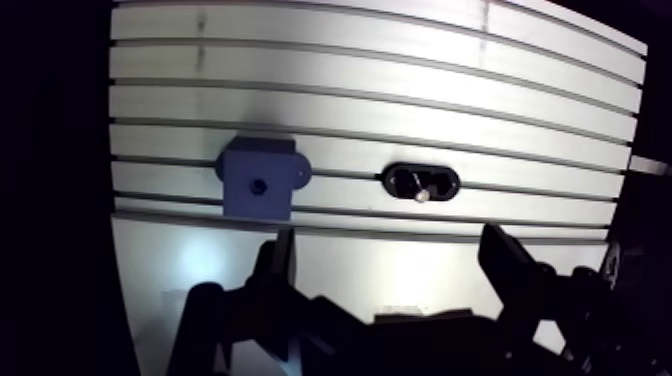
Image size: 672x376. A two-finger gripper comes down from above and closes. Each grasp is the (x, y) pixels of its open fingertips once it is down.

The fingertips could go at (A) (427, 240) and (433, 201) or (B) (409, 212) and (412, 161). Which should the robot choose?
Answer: B

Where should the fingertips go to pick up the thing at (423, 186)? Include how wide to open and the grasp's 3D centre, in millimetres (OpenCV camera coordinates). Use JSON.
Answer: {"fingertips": [[423, 205], [426, 163]], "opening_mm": 56, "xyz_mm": [128, -9, 467]}

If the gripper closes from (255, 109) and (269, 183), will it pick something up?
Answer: No

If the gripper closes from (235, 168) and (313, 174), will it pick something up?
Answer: No

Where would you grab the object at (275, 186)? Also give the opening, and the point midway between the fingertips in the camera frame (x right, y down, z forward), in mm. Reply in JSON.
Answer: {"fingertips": [[221, 174], [300, 179]], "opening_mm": 90, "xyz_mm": [-69, -17, 431]}

